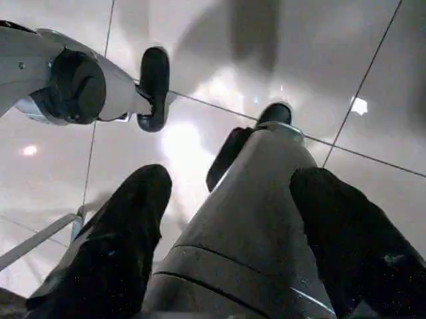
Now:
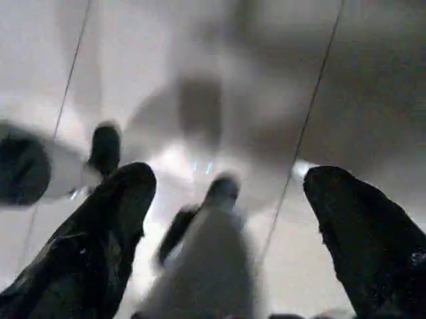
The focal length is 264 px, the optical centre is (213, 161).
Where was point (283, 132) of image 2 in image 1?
[348, 61]
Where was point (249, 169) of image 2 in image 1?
[303, 103]
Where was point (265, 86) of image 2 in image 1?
[334, 2]
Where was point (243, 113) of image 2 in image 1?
[304, 36]
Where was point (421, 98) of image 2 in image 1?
out of view
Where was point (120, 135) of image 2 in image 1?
[168, 61]
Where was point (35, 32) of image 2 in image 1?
out of view
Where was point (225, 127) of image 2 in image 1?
[281, 53]
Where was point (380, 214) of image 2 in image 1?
on the gripper
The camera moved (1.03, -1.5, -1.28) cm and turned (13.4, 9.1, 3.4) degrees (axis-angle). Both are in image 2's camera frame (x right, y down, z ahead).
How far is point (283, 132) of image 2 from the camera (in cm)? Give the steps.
In image 1: (348, 61)
Lens distortion: small
Without the rotation = (348, 61) rotated by (-13.4, -9.1, -3.4) degrees = (289, 125)
Parallax in y = 125 − 132 = -7 px, too small to triangulate
Estimated depth ≈ 52.9 cm
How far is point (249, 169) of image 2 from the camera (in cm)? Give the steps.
In image 1: (303, 103)
Lens distortion: small
Without the rotation = (303, 103) rotated by (-13.4, -9.1, -3.4) degrees = (255, 163)
Parallax in x = 255 − 249 = 6 px, too small to triangulate
Estimated depth ≈ 54.8 cm
